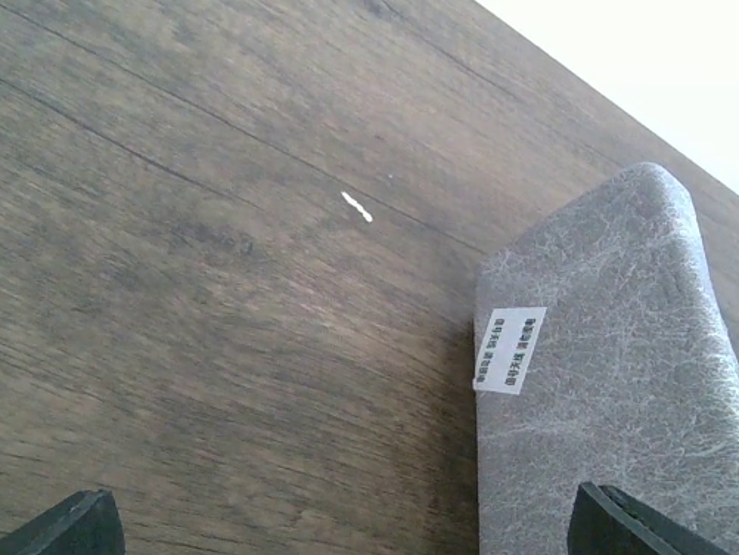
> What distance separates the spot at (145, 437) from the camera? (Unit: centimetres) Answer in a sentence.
The distance from the camera to the spot at (145, 437) is 12.8 cm.
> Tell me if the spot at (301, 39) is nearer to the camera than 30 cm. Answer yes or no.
yes
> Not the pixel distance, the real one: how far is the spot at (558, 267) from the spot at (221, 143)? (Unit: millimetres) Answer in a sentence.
The spot at (558, 267) and the spot at (221, 143) are 113 mm apart.
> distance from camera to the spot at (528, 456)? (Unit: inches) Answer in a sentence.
The distance from the camera to the spot at (528, 456) is 5.7 in.
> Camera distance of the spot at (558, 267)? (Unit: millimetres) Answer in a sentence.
The camera sees the spot at (558, 267) at a depth of 171 mm.
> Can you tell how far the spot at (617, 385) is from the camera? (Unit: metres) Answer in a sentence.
The spot at (617, 385) sits 0.134 m from the camera.
